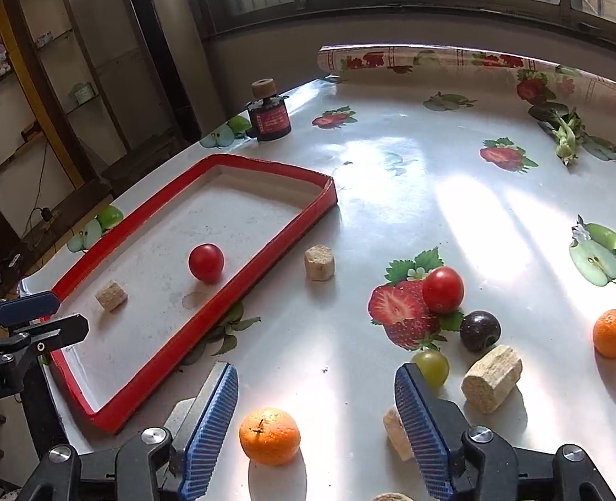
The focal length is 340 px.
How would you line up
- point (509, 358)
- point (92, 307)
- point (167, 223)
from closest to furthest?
point (509, 358) → point (92, 307) → point (167, 223)

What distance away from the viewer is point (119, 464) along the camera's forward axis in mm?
59

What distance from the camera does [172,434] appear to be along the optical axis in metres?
0.076

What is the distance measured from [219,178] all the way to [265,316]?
0.807 ft

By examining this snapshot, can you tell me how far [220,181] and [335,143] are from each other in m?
0.161

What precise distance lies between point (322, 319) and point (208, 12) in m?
2.217

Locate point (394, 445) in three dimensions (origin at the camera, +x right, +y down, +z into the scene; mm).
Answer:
(47, 105, 158)

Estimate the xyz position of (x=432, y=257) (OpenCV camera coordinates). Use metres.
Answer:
(0.102, 0.005, 0.264)

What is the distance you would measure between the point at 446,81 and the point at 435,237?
1.388 ft

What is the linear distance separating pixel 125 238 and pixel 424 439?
1.269 feet

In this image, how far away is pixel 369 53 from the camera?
54.3cm

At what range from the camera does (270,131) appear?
0.488 meters

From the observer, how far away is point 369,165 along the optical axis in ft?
1.261

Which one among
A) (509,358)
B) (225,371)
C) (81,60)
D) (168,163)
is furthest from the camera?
(81,60)

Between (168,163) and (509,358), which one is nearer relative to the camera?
(509,358)

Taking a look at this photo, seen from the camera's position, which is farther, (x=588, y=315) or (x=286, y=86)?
(x=286, y=86)

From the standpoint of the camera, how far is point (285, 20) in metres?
1.487

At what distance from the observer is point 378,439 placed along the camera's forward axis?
0.172 metres

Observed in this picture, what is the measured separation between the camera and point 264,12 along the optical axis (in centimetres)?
160.4

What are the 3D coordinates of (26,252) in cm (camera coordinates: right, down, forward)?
(-158.5, -3.2, 141.9)

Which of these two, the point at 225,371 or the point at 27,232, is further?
the point at 27,232

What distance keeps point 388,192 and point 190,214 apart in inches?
8.95

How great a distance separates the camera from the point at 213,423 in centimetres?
8.6
